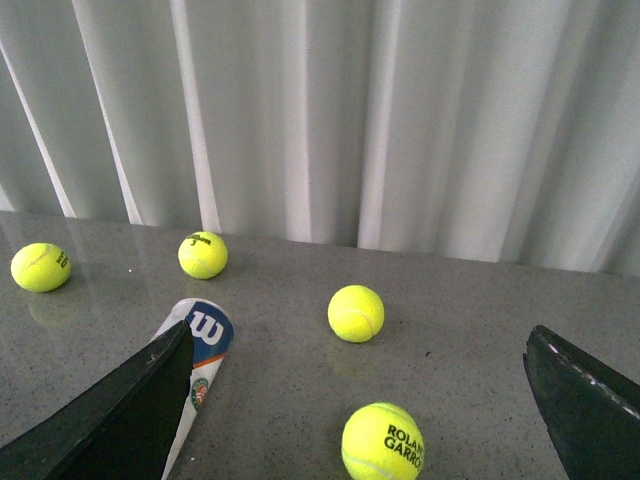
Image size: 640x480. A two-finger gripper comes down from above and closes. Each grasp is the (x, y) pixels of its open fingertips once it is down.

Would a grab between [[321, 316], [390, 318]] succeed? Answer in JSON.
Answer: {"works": true}

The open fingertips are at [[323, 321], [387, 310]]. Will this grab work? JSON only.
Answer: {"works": true}

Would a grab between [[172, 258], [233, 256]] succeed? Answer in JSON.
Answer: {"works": true}

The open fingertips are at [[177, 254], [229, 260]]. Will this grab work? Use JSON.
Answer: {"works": true}

